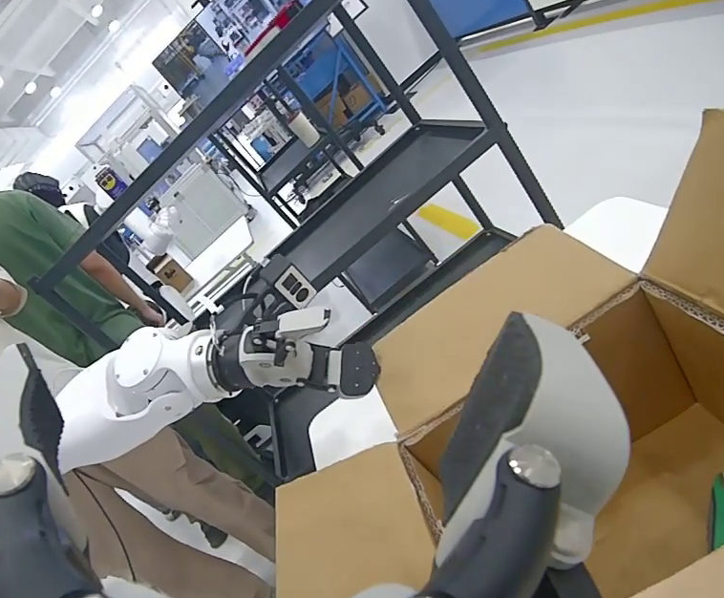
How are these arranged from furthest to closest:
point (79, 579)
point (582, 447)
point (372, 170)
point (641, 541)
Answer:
point (372, 170), point (641, 541), point (582, 447), point (79, 579)

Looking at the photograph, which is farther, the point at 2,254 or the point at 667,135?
the point at 667,135

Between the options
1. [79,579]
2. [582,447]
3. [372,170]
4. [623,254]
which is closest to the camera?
[79,579]

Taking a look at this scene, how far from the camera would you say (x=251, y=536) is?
3.875 feet

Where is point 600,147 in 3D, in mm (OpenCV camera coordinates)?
(848, -526, 1784)

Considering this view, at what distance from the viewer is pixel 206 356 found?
0.460 m

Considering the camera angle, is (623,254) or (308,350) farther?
(623,254)

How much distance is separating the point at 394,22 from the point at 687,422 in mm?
3726

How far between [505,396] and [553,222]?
860 mm

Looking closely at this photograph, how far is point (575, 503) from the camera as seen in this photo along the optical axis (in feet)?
0.280

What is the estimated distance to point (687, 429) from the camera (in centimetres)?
43.4

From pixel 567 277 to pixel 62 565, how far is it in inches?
16.68

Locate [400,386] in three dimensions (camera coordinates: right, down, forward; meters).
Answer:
(0.035, 0.089, 0.454)

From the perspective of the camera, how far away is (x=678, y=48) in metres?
1.971

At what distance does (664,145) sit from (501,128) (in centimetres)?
110.0

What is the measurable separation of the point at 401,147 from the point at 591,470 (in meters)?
1.004

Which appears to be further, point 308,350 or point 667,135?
point 667,135

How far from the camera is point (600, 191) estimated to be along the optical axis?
1.602 metres

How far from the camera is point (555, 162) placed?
1904 mm

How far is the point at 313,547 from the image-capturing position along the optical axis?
0.350 meters

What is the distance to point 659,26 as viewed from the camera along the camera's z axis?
7.236 feet

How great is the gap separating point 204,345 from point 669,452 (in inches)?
16.85

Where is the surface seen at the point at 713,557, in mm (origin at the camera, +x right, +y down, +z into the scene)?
(165, 122, 235)
